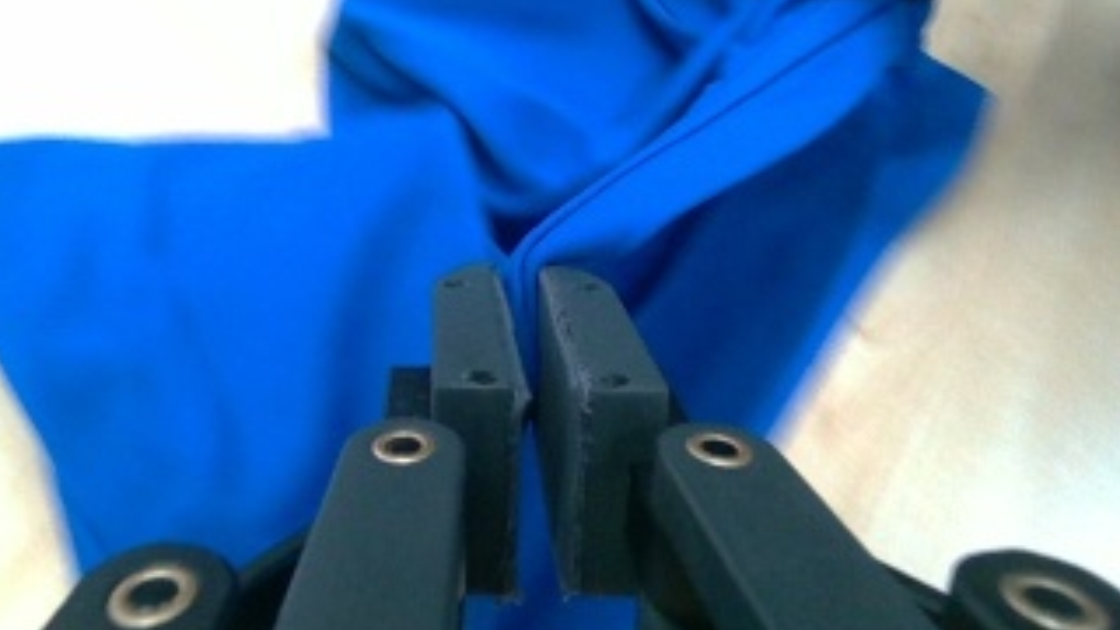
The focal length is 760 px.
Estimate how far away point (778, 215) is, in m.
0.184
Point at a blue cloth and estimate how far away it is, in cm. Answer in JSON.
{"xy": [519, 134], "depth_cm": 19.4}
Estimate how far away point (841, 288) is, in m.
0.184
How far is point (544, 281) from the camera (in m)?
0.112
